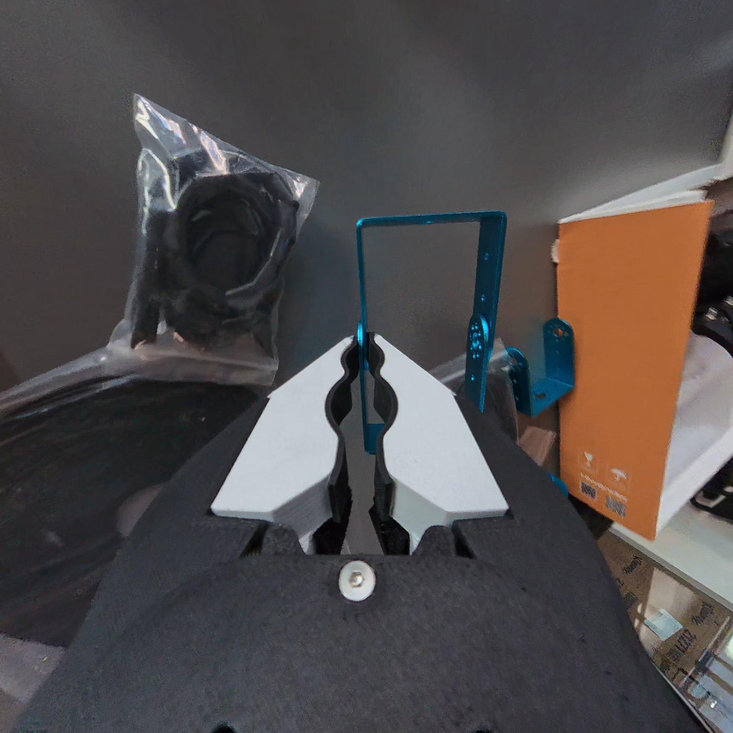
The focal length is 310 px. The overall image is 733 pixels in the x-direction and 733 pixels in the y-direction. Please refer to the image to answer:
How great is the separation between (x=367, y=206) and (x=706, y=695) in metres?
2.792

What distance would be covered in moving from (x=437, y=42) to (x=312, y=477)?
0.222 meters

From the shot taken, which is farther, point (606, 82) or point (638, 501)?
point (638, 501)

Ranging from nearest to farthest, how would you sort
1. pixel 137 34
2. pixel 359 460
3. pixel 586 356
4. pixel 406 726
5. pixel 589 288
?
1. pixel 406 726
2. pixel 137 34
3. pixel 359 460
4. pixel 589 288
5. pixel 586 356

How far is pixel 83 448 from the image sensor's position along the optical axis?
0.460ft

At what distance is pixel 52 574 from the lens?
0.148 meters

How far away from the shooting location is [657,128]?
0.262 metres

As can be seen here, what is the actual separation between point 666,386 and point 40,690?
31.4 centimetres

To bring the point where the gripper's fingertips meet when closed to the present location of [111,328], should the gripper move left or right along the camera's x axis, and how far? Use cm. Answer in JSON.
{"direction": "left", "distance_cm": 11.1}

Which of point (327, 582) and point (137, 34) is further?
point (137, 34)

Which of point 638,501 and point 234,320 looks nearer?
point 234,320

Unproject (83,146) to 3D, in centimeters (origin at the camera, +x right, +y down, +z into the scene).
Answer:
(-10.7, -8.3, 11.6)

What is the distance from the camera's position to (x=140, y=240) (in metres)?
0.116

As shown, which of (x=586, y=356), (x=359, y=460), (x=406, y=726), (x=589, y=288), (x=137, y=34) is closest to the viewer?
(x=406, y=726)

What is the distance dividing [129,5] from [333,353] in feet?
0.477

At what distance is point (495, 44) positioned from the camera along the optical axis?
0.177 m

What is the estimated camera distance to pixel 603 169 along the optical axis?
247mm

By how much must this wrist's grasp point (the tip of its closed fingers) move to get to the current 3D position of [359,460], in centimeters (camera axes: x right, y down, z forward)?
(-0.5, 8.1, 6.4)

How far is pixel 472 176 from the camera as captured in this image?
7.67 inches

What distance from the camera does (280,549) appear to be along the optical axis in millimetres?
57

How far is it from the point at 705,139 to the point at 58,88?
49.2 centimetres

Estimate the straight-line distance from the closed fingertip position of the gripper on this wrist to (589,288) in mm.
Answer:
197

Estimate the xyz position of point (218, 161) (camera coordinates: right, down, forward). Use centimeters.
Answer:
(-5.8, -8.0, 12.0)

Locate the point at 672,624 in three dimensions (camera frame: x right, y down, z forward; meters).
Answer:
(1.773, 1.494, 1.784)

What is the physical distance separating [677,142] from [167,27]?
1.312 ft

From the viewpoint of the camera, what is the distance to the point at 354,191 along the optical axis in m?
0.165

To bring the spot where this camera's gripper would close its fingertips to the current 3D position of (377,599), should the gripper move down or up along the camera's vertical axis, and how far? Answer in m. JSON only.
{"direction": "down", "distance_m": 0.051}
